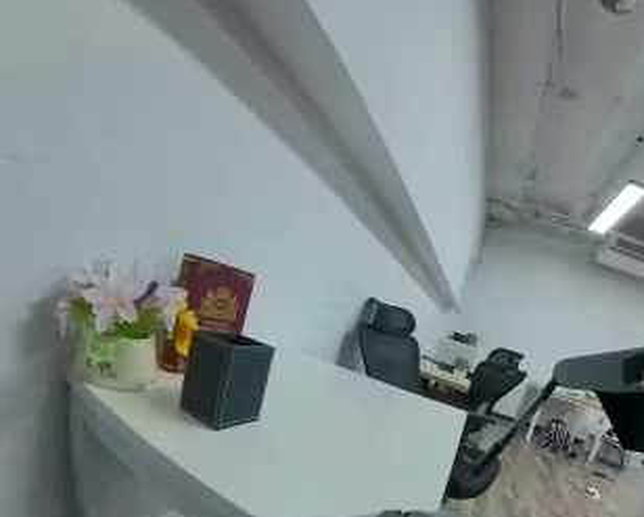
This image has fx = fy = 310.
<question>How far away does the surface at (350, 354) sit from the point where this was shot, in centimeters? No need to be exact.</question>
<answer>About 154 centimeters from the camera.</answer>
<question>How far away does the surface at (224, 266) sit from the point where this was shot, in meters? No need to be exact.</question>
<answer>0.66 meters, roughly.</answer>
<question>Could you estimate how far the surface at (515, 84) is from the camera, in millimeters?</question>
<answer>That's 2456 millimeters.</answer>
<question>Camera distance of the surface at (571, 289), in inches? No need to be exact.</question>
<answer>It's 157 inches away.</answer>
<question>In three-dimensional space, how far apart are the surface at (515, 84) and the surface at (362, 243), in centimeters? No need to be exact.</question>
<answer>235 centimeters</answer>
